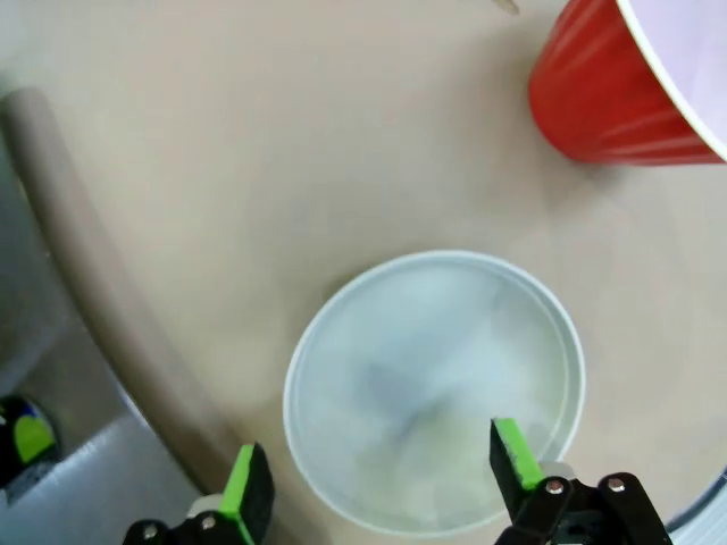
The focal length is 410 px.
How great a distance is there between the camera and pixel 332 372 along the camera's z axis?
0.545 feet

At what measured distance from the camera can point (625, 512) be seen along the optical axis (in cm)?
6.9

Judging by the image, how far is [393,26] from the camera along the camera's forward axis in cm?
17.4

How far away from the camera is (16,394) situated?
162 millimetres

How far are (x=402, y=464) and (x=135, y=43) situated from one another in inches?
9.44

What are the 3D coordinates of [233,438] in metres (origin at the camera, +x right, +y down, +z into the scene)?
(-0.057, 0.073, 0.177)

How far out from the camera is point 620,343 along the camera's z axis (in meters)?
0.20

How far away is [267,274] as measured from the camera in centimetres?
17.5

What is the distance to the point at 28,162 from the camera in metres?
0.16

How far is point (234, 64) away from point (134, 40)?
0.06 meters

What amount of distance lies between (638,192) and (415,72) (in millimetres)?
141

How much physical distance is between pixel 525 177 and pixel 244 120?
0.439 feet

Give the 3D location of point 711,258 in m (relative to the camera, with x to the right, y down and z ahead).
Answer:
(0.238, -0.015, 0.201)

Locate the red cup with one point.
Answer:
(619, 80)

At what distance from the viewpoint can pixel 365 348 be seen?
16.9 centimetres
